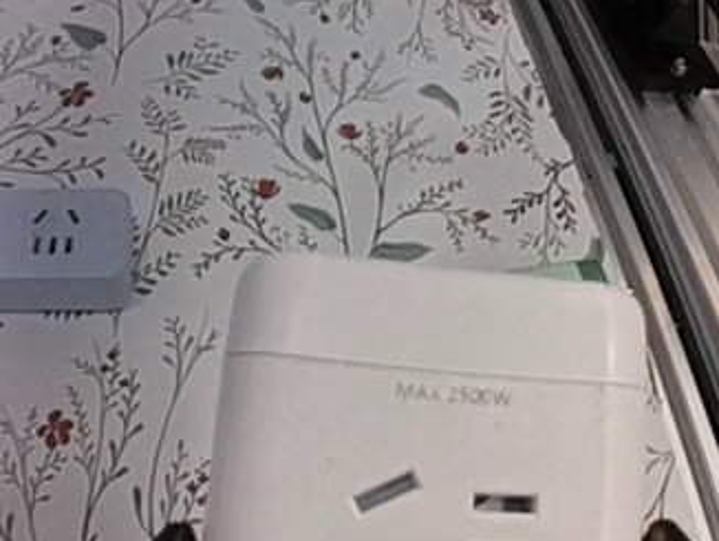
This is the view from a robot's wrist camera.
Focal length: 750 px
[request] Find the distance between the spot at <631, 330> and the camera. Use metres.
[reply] 0.094
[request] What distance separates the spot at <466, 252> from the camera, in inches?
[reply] 13.2
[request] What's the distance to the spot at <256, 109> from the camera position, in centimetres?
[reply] 37.0
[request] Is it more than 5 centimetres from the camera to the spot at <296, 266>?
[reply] Yes
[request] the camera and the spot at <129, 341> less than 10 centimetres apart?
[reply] No
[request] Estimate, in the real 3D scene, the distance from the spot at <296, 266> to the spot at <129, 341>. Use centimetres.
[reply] 21.1
